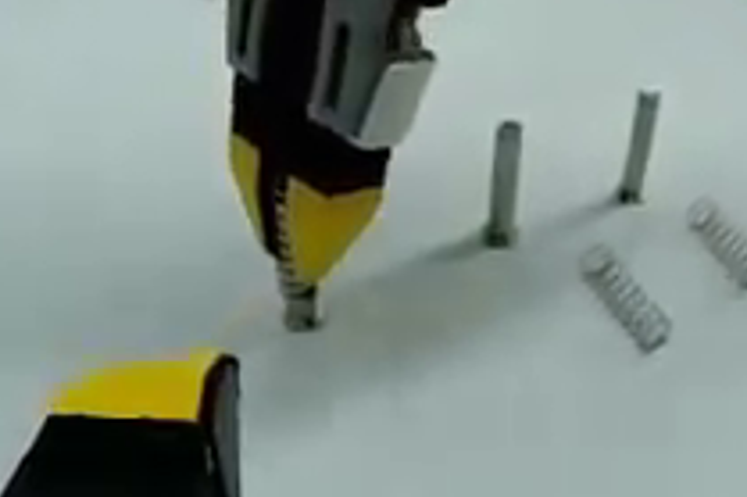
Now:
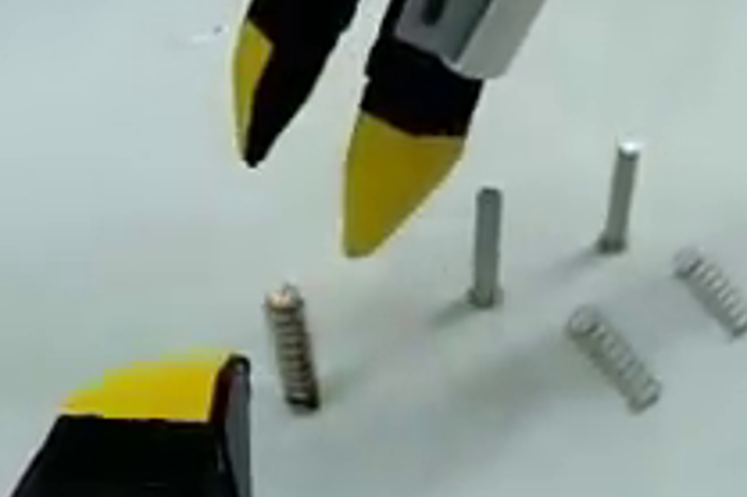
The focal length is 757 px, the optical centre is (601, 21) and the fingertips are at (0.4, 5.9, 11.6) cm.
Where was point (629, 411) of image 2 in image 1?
[640, 353]
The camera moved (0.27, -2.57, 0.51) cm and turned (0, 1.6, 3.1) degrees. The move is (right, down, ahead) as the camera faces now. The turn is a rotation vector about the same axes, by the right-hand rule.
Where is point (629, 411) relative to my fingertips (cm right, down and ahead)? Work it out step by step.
Same point in image 1: (640, 353)
Lens distortion: too large to triangulate
Depth by eye ≈ 26.8 cm
Right of the camera ≈ 1.1 cm
Down from the camera ≈ 15.3 cm
From the fingertips = (right, down, depth) - fingertips = (1.1, 15.3, 26.8) - (0.4, 5.9, 11.6) = (0.7, 9.4, 15.2) cm
Would the fingertips close on that exact spot? no
